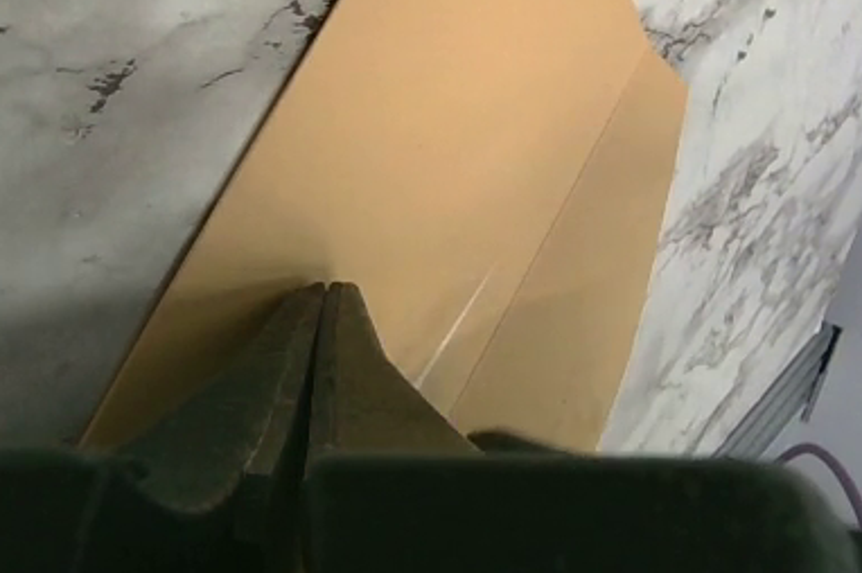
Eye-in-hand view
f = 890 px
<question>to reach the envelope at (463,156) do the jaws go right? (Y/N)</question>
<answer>Y.</answer>
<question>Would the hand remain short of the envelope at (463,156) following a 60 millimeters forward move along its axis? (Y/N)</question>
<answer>N.</answer>
